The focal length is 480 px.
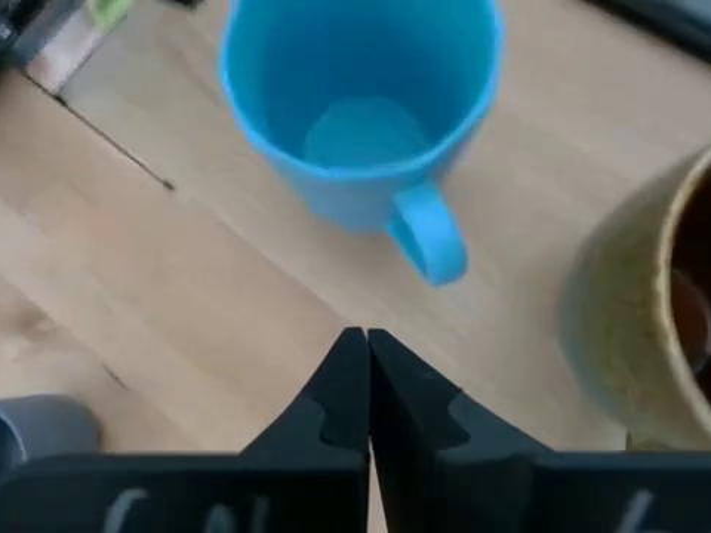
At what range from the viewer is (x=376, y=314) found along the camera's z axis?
0.738 feet

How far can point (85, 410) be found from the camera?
361 millimetres

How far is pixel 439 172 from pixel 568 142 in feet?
0.39

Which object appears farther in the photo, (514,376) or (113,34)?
(113,34)

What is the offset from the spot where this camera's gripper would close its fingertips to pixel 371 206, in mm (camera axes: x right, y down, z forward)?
(1, -40, 59)

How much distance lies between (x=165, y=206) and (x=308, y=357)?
178 mm

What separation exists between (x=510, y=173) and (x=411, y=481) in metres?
0.19

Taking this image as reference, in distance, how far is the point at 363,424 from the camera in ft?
0.21

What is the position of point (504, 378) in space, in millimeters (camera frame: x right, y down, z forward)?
(66, 50, 216)

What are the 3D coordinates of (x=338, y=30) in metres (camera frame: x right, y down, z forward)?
(-0.007, -0.094, 0.190)

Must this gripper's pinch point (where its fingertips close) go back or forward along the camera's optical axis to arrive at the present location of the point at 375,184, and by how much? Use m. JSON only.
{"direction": "forward", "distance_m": 0.036}

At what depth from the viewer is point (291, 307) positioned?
0.38 m

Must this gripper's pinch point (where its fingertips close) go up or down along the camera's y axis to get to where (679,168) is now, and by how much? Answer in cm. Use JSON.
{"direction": "up", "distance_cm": 4.4}

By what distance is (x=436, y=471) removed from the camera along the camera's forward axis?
6.2 cm

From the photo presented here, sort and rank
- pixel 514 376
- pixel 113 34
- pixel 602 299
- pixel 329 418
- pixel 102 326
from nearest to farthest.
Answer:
pixel 329 418
pixel 602 299
pixel 514 376
pixel 113 34
pixel 102 326

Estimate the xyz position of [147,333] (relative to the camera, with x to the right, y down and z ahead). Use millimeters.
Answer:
(-169, 55, 378)

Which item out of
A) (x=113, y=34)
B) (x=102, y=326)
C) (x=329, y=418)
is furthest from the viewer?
(x=102, y=326)

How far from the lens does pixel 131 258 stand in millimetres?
391

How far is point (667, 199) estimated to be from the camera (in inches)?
4.69

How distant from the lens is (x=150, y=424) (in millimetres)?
364

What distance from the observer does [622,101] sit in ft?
0.78

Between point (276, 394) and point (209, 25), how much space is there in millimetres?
255

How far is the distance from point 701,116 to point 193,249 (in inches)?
13.48

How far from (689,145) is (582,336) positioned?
134 millimetres

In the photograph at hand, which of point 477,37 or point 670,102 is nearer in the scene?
point 477,37

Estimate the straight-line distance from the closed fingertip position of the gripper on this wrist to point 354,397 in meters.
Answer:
0.04
